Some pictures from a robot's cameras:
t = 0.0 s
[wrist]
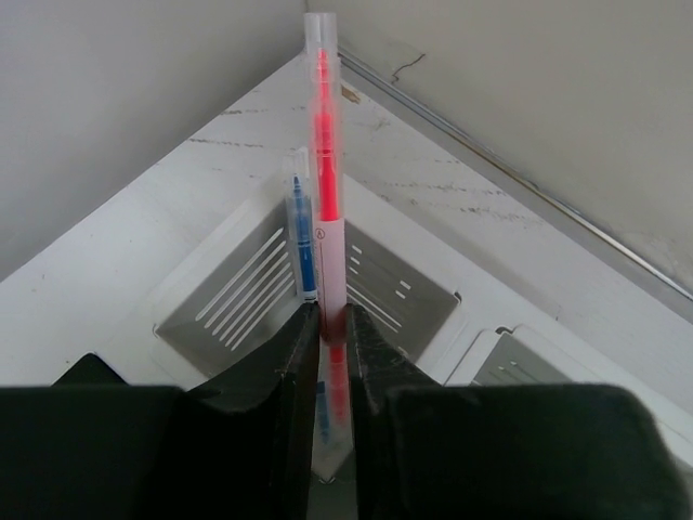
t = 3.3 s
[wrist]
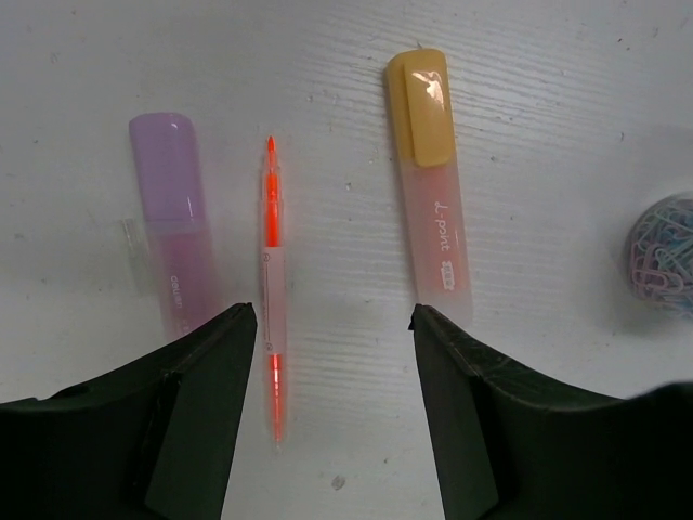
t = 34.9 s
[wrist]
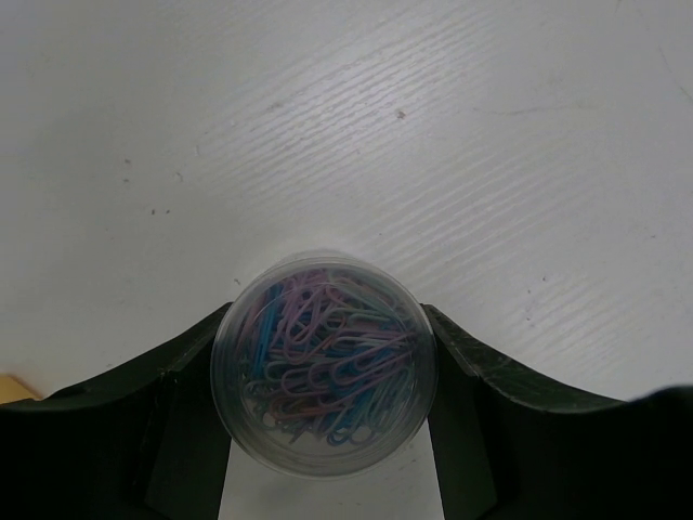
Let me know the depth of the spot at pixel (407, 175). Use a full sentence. The estimated depth of the spot at pixel (407, 175) from the camera is 15.5 cm.
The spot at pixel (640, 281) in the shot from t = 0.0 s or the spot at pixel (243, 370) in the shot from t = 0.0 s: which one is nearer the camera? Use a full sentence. From the camera's viewpoint, the closer of the spot at pixel (640, 281) in the shot from t = 0.0 s and the spot at pixel (243, 370) in the shot from t = 0.0 s is the spot at pixel (243, 370) in the shot from t = 0.0 s.
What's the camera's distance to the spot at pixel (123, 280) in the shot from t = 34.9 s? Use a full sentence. The distance between the lens and the spot at pixel (123, 280) in the shot from t = 34.9 s is 15.3 cm.
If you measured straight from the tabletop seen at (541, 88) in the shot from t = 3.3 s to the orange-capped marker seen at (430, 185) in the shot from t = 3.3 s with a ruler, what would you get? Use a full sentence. Measured point to point, the tabletop seen at (541, 88) in the shot from t = 3.3 s and the orange-capped marker seen at (430, 185) in the shot from t = 3.3 s are 6.6 cm apart.
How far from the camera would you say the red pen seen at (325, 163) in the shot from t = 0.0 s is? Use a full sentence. The camera sees the red pen seen at (325, 163) in the shot from t = 0.0 s at a depth of 12.2 cm.
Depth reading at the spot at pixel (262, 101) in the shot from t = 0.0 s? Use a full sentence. The spot at pixel (262, 101) in the shot from t = 0.0 s appears at a camera distance of 34.5 cm.
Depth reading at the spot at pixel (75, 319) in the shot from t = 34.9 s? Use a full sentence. From where the picture was taken, the spot at pixel (75, 319) in the shot from t = 34.9 s is about 15.4 cm away.
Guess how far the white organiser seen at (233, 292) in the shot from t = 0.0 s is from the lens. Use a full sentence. Along the camera's viewing axis, the white organiser seen at (233, 292) in the shot from t = 0.0 s is 16.6 cm out.
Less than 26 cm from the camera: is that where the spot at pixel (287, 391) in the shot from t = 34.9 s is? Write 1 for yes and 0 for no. 1
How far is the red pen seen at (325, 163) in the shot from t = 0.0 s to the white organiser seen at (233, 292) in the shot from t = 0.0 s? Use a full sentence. The red pen seen at (325, 163) in the shot from t = 0.0 s and the white organiser seen at (233, 292) in the shot from t = 0.0 s are 7.1 cm apart.
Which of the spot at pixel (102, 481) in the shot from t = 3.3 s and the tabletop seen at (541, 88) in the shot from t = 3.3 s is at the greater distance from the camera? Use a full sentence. For the spot at pixel (102, 481) in the shot from t = 3.3 s versus the tabletop seen at (541, 88) in the shot from t = 3.3 s, the deeper object is the tabletop seen at (541, 88) in the shot from t = 3.3 s.
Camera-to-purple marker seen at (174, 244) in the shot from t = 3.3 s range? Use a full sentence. The distance from the camera to the purple marker seen at (174, 244) in the shot from t = 3.3 s comes out to 17.0 cm.
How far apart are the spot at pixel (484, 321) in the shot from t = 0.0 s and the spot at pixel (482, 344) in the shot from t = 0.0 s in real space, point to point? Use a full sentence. distance from the spot at pixel (484, 321) in the shot from t = 0.0 s to the spot at pixel (482, 344) in the shot from t = 0.0 s is roughly 0.8 cm
